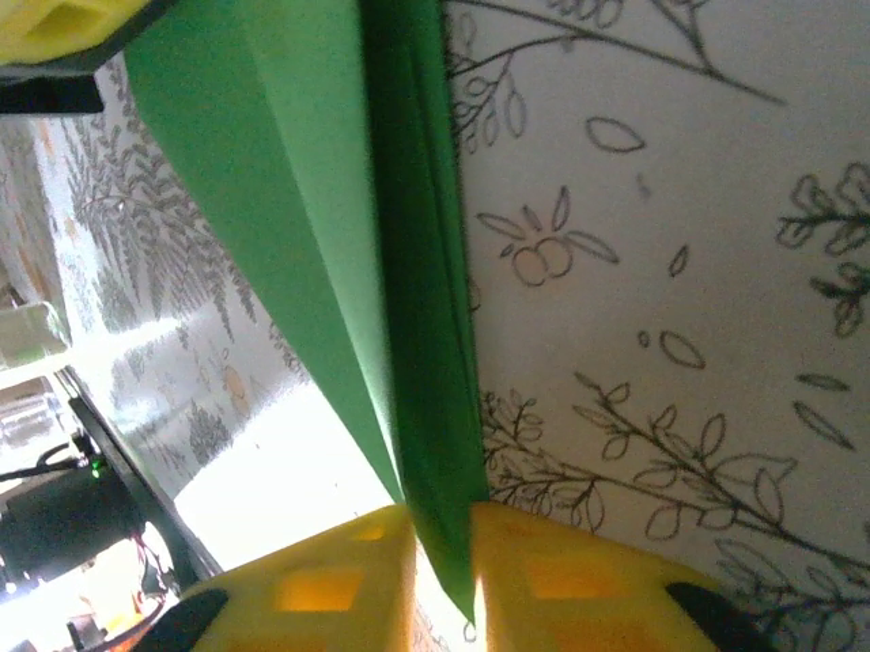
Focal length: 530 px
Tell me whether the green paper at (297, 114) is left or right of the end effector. left
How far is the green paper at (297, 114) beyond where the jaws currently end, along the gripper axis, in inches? about 0.9 inches
